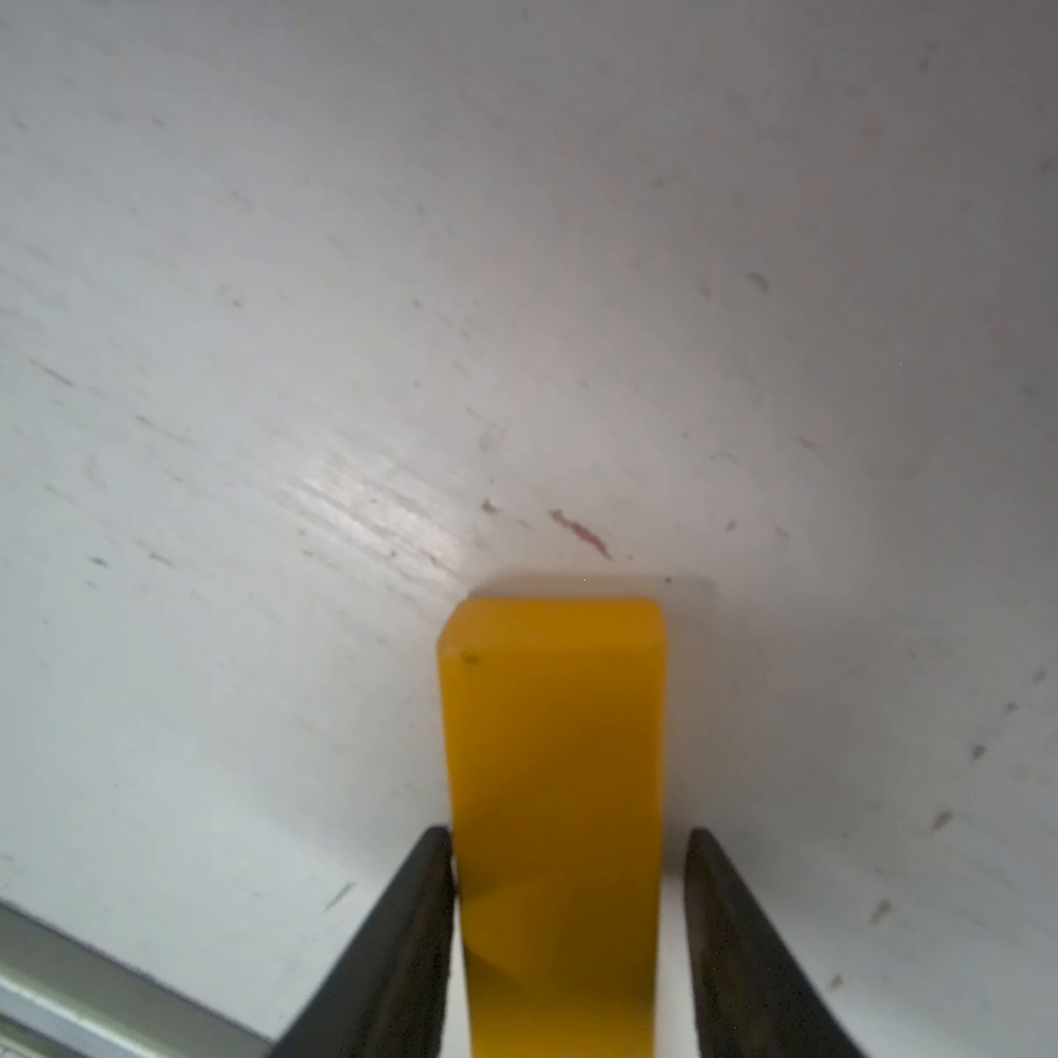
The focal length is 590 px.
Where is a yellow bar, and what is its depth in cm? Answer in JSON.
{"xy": [553, 670], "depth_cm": 7.2}
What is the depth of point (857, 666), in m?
0.09
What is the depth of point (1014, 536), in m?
0.08
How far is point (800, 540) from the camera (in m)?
0.08
